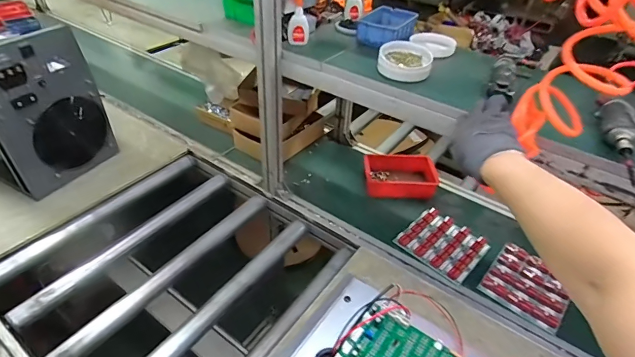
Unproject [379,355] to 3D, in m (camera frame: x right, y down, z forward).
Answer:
(0.075, 0.213, 0.463)

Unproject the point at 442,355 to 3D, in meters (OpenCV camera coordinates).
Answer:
(0.151, 0.214, 0.467)

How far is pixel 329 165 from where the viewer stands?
3.883ft

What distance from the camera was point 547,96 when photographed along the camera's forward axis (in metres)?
0.525

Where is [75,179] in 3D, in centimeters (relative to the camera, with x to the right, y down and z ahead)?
(-67.2, 0.2, 107.4)

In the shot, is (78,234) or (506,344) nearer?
(506,344)

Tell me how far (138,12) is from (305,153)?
0.617 meters

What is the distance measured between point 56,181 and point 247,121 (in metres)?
0.528

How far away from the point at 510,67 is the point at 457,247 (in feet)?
1.411

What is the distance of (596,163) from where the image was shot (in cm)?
58.5

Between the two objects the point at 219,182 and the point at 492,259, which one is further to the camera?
the point at 219,182

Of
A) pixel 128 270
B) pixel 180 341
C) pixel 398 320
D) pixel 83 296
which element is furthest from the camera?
pixel 83 296

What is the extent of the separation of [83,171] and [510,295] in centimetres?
111.6

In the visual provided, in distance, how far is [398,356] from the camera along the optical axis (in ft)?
1.533

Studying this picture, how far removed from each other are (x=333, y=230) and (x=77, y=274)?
1.980ft

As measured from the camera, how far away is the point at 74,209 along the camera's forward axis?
0.998 meters

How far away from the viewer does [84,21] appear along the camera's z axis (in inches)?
74.76

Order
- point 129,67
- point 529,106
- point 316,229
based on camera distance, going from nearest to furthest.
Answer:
1. point 529,106
2. point 316,229
3. point 129,67

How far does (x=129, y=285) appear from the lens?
1.094 m

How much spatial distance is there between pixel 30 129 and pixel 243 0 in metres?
0.597

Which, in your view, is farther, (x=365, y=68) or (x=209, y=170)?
(x=209, y=170)

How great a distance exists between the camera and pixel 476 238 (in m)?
0.947

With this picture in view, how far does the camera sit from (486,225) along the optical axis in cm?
99.3
